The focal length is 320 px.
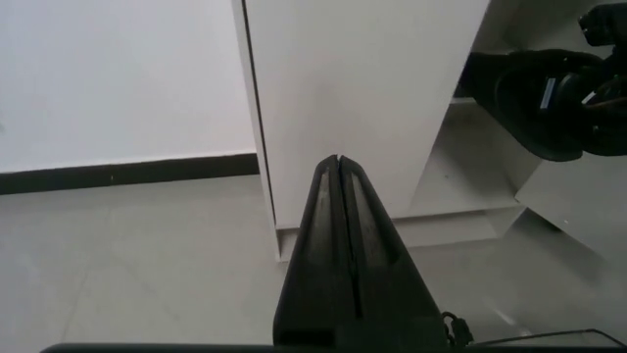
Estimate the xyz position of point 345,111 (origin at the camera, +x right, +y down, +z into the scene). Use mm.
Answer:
(38, -77, 364)

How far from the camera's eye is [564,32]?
1.497 feet

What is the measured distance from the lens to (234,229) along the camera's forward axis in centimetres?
65.9

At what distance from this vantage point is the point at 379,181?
0.47 m

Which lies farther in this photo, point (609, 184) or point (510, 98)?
point (609, 184)

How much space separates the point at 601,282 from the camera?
2.042 ft

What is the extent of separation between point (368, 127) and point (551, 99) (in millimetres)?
190

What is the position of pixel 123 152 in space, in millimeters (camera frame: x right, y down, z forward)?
(-393, -55, 664)

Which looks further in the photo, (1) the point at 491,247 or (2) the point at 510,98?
(1) the point at 491,247

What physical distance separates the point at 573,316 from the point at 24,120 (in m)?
1.09

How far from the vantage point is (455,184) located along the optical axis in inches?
23.28

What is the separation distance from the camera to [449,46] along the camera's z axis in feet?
1.06

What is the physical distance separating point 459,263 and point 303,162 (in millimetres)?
428

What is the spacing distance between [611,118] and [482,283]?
1.399 ft

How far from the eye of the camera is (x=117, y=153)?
0.66 metres

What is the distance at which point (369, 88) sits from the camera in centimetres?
34.7

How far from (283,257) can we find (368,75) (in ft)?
1.28

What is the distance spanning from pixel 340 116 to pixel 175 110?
0.39 m

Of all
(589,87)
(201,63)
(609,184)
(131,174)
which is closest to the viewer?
(589,87)

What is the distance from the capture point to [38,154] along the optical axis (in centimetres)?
64.5

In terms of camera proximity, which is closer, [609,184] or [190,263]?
[609,184]

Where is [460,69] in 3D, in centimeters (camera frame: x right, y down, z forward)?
(16.3, -11.9, 34.4)

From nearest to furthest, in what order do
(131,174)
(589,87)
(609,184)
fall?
(589,87), (609,184), (131,174)
